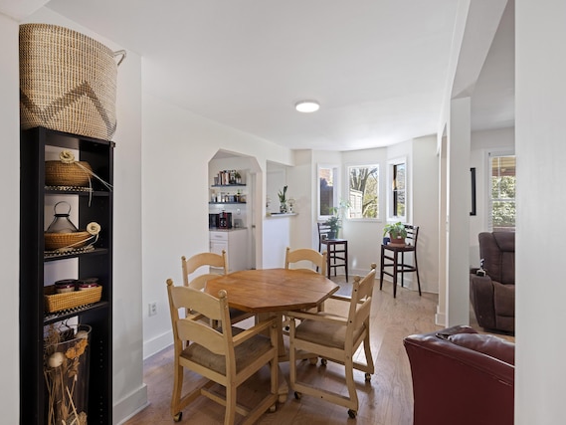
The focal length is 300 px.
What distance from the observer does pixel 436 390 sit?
4.26 feet

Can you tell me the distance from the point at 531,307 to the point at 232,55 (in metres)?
2.08

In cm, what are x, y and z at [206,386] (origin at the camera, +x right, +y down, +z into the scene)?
(-53, 120, 207)

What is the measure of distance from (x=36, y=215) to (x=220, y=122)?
8.64ft

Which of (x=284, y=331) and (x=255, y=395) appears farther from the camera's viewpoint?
(x=284, y=331)

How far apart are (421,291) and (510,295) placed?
163cm

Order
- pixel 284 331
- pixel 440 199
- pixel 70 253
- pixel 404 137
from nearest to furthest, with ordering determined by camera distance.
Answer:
1. pixel 70 253
2. pixel 284 331
3. pixel 440 199
4. pixel 404 137

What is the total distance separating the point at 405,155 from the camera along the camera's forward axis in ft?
15.9

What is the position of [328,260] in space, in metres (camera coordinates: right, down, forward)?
(0.79, 0.82, 5.18)

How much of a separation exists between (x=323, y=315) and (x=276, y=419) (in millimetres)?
683

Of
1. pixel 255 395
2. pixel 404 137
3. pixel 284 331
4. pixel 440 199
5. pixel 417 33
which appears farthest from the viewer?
pixel 404 137

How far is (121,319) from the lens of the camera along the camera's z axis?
190cm

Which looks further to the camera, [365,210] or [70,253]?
[365,210]

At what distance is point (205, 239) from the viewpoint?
3.41m

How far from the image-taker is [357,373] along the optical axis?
2351 millimetres

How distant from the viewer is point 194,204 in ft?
10.6

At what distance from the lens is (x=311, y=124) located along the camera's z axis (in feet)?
12.6

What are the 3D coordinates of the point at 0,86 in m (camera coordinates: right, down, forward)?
(-1.09, -0.49, 1.15)

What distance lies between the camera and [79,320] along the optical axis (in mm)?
1623

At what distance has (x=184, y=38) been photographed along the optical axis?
1.81 metres

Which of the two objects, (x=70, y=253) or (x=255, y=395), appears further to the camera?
(x=255, y=395)

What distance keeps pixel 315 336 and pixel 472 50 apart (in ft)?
6.12

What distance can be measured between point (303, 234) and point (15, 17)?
491cm
